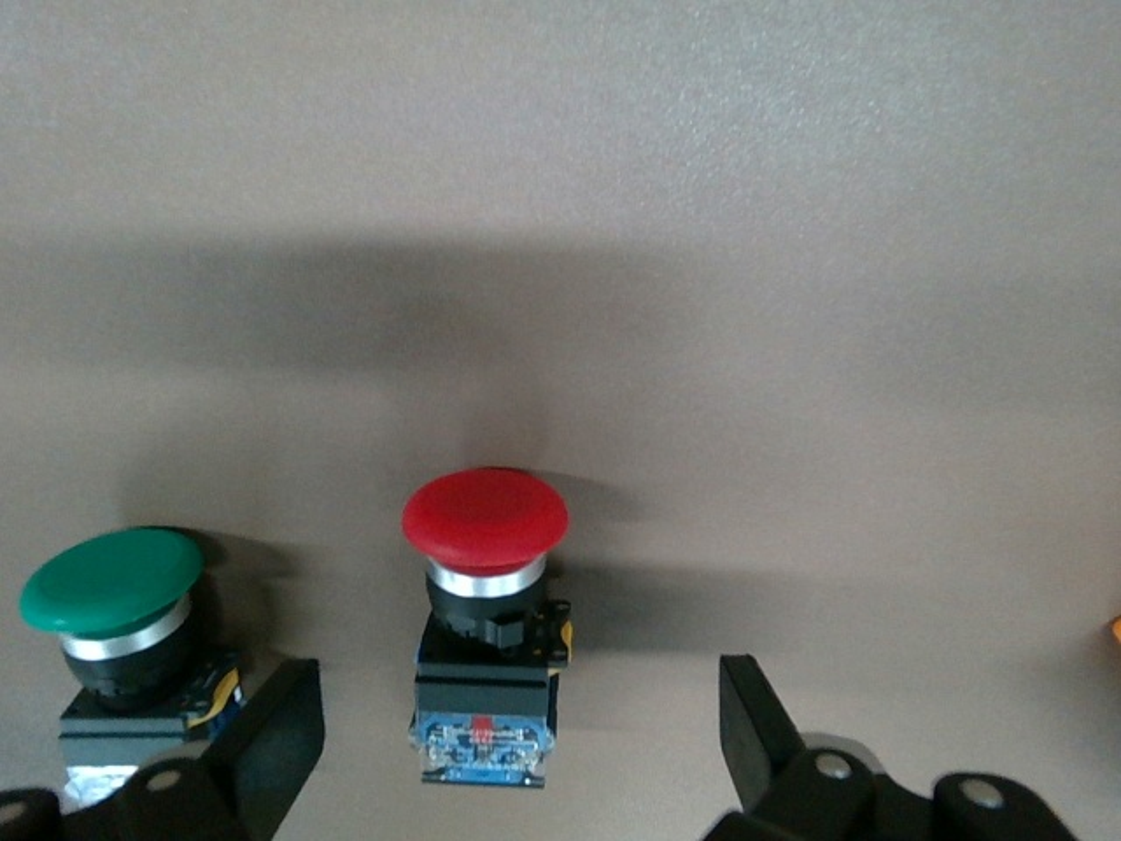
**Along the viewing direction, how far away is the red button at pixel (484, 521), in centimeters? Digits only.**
15.5

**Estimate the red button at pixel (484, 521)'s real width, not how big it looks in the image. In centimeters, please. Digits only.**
3.8

